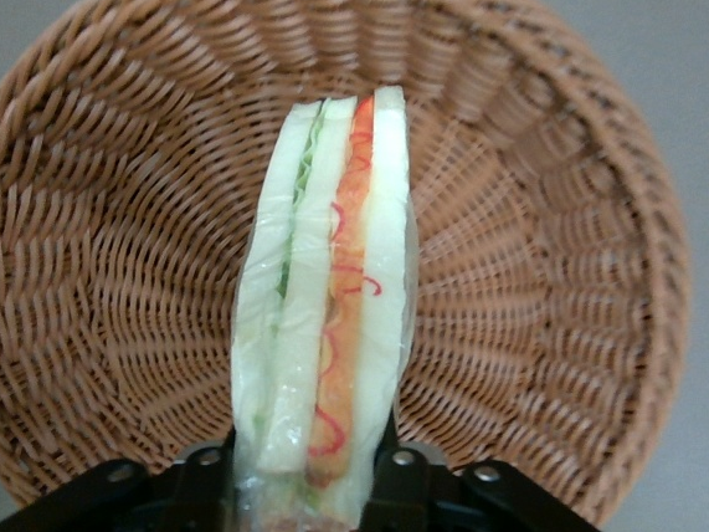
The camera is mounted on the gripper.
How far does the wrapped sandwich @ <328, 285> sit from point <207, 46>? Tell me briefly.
I'd say 11.1 cm.
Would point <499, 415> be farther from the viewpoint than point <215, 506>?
Yes
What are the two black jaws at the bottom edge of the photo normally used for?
They are used for gripping and holding objects.
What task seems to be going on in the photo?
A gripper seems to be picking up or placing a wrapped sandwich in a basket.
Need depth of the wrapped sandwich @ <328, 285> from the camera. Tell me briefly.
Estimated at 14.0 cm.
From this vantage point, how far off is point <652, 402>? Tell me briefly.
I'd say 19.1 cm.
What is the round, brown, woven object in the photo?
It is a wicker basket.
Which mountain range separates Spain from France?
The Pyrenees separate Spain from France.
